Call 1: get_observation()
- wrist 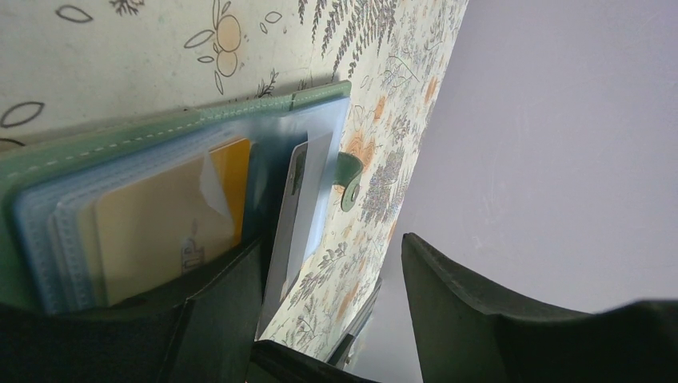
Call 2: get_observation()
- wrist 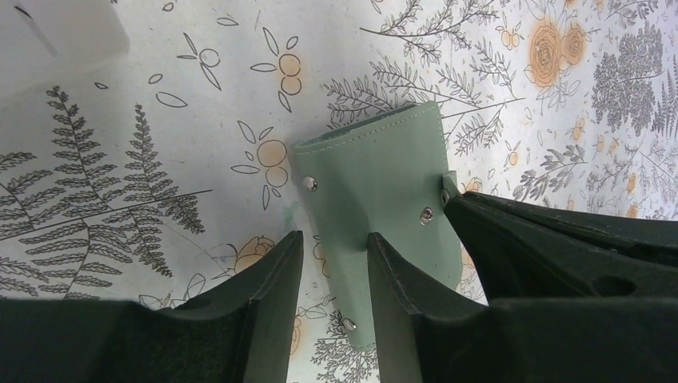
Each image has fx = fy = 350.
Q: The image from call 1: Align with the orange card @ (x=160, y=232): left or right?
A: left
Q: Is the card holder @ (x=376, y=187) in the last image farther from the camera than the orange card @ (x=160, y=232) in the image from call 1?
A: yes
